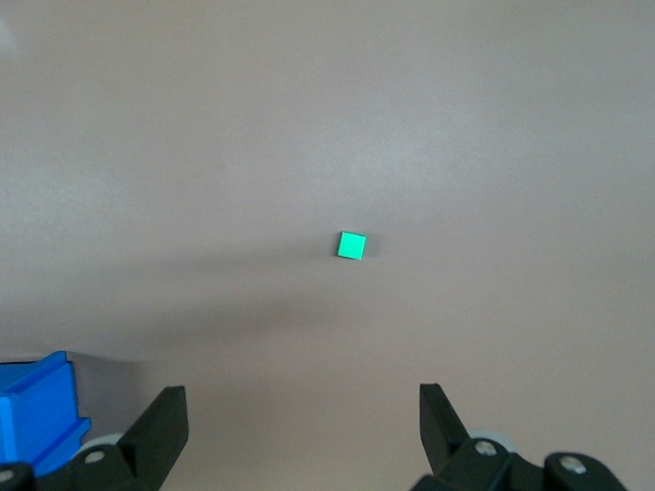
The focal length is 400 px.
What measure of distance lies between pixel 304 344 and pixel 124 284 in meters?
0.30

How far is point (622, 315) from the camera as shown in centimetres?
64.3

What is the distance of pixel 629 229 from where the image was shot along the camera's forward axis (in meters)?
0.62

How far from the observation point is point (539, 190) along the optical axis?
2.022ft

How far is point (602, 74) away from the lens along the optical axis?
593 mm

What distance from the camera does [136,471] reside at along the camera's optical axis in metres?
0.11

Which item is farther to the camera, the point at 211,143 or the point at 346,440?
the point at 346,440

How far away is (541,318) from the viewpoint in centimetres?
64.3

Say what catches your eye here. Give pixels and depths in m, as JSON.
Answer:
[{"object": "green cube", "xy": [352, 246], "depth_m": 0.597}]

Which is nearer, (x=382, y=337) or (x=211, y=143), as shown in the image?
(x=211, y=143)

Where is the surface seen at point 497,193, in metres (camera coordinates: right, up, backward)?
(0.262, 0.083, -0.616)

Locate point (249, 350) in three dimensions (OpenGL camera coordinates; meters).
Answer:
(-0.132, -0.169, -0.647)

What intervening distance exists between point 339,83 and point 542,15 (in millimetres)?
317

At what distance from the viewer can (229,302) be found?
2.086ft

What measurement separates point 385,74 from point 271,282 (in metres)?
0.36

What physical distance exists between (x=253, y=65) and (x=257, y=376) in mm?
489

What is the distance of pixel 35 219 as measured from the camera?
61.5cm

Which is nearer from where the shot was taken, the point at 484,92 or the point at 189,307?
the point at 484,92
